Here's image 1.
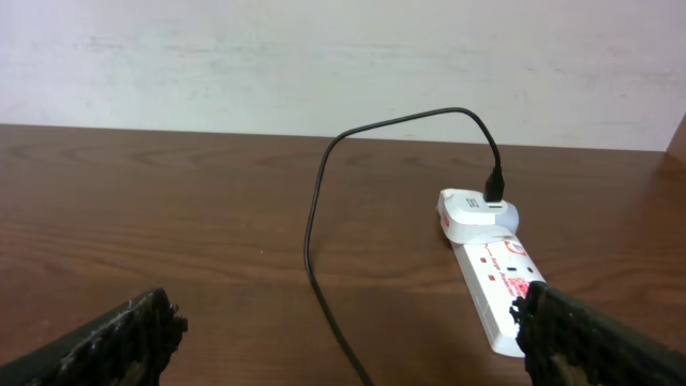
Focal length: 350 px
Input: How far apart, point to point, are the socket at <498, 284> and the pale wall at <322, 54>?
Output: 0.417 m
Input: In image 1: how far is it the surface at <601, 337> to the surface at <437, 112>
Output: 0.528 m
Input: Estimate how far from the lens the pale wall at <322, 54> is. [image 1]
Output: 0.540 m
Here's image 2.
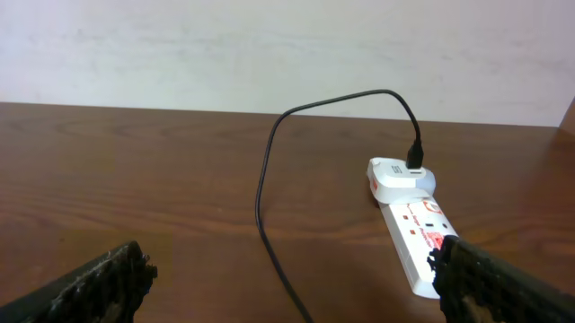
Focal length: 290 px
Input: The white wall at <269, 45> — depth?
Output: 0.540 m
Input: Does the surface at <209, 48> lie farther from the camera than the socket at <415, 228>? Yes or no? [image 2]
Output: yes
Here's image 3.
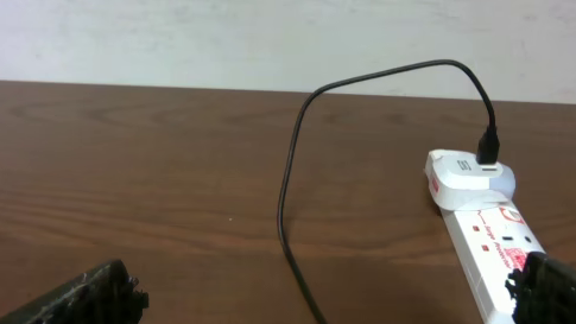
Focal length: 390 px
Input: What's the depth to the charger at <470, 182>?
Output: 0.315 m
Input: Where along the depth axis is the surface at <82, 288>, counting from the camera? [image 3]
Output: 0.080 m
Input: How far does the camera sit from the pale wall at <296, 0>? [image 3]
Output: 0.536 m
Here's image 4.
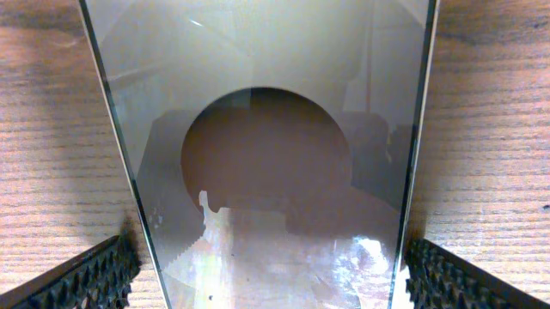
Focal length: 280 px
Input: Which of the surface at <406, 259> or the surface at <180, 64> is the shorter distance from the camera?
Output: the surface at <180, 64>
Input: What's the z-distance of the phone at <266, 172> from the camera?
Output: 0.082 m
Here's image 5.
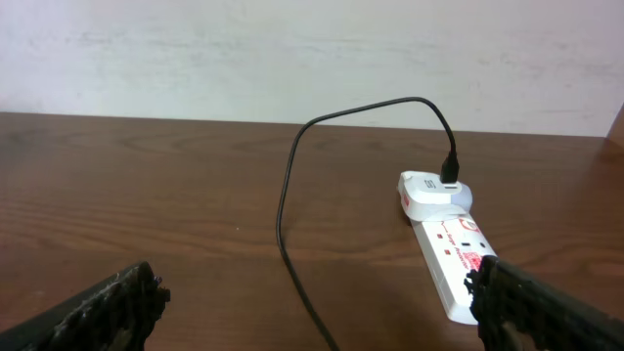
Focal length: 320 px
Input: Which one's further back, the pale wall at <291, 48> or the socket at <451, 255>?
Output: the pale wall
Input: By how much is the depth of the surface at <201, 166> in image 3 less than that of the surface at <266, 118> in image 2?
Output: 0.150 m
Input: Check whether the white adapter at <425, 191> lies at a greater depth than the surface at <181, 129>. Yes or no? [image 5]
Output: no
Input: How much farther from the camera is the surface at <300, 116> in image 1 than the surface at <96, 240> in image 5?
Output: 0.254 m
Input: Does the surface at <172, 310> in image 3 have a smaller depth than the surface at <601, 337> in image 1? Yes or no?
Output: no
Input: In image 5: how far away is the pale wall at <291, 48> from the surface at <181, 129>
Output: 0.247 m
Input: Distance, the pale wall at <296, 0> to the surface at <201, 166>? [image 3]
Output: 0.274 m
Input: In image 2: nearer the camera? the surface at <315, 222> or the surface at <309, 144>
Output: the surface at <315, 222>
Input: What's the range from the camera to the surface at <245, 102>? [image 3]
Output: 0.581 m
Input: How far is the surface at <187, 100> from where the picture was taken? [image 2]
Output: 0.597 m
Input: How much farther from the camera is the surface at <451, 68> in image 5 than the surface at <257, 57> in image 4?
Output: 0.488 m
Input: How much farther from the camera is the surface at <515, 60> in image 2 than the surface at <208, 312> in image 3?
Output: 0.268 m
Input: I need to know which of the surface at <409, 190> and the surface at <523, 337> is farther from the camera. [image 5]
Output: the surface at <409, 190>
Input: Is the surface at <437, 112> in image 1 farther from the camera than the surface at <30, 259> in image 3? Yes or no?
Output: yes
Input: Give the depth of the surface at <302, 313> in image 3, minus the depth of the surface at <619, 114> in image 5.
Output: -0.314 m
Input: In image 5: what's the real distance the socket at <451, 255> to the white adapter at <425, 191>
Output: 0.069 m
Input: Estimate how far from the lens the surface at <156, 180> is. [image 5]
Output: 0.436 m
